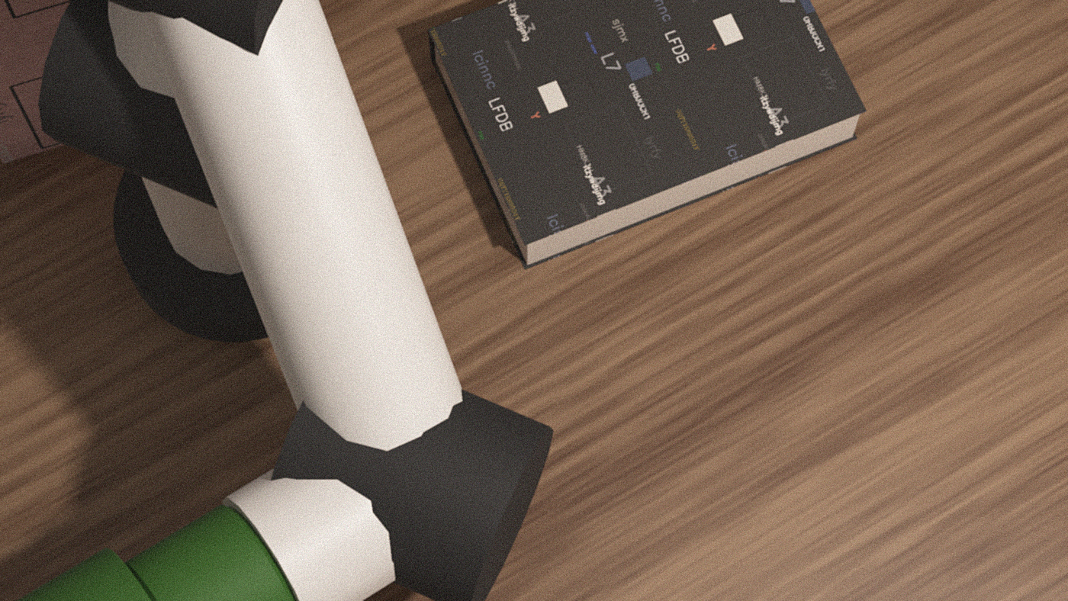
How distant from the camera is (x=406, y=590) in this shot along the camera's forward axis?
3.420 feet

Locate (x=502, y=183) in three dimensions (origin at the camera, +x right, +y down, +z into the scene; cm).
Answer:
(-1.5, -5.5, 107.3)

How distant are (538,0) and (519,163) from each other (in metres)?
0.086

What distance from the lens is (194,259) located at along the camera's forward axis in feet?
3.436

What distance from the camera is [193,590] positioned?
0.877 metres

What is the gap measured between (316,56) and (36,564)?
12.45 inches

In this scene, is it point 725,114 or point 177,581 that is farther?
point 725,114

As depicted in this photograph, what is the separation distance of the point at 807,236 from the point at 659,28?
0.123 meters

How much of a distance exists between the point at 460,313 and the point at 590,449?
0.091 metres

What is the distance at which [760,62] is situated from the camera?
1.094 meters

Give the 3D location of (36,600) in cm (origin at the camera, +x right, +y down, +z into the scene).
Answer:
(-19.1, 11.5, 87.2)

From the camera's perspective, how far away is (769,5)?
1.104 m

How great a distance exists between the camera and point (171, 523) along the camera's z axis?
1.053 metres

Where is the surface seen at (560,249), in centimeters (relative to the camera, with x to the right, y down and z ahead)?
(1.3, -2.4, 109.3)

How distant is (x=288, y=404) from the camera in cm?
107.2

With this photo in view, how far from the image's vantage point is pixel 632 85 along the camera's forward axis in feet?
3.575

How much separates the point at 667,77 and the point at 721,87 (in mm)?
26

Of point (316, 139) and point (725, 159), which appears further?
point (725, 159)

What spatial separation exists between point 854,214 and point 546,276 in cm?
15.2

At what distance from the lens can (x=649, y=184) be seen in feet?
3.520

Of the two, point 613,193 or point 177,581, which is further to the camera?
point 613,193
